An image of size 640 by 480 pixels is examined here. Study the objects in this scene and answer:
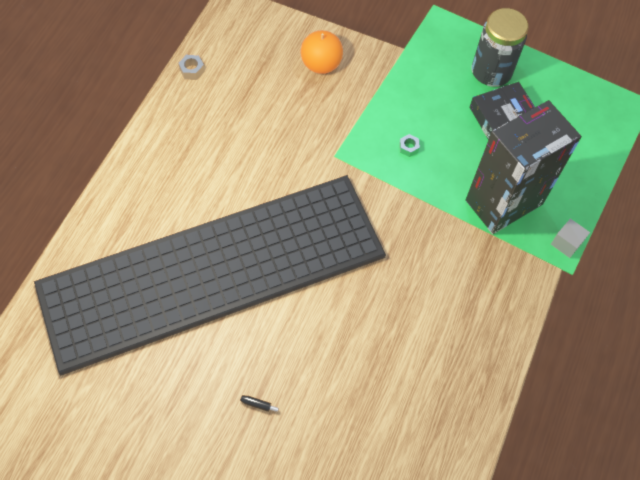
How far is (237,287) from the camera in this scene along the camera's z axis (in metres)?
1.021

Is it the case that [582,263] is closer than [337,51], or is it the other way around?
[337,51]

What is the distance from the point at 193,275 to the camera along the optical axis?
1026 millimetres

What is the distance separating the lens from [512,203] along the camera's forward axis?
3.321 feet

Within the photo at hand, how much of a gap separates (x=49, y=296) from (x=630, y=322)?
1.347 m

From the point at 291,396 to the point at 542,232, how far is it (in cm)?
40.4

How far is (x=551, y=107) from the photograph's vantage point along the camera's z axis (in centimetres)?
96.6

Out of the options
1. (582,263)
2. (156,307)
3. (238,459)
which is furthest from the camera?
(582,263)

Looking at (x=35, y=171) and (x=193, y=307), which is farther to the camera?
(x=35, y=171)

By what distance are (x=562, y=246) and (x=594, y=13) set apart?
1.419 meters

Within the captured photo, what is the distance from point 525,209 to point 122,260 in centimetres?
53.3

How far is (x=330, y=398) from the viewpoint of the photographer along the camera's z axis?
97.8 centimetres

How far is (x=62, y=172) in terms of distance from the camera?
1.980 m

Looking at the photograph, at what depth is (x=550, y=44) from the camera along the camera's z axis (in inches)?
86.30

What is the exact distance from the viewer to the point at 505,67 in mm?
1141

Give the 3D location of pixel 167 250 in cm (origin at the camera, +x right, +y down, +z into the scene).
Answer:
(-19.7, 1.4, 104.1)

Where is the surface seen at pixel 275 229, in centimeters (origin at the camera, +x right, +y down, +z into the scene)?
(-5.9, -1.4, 106.1)
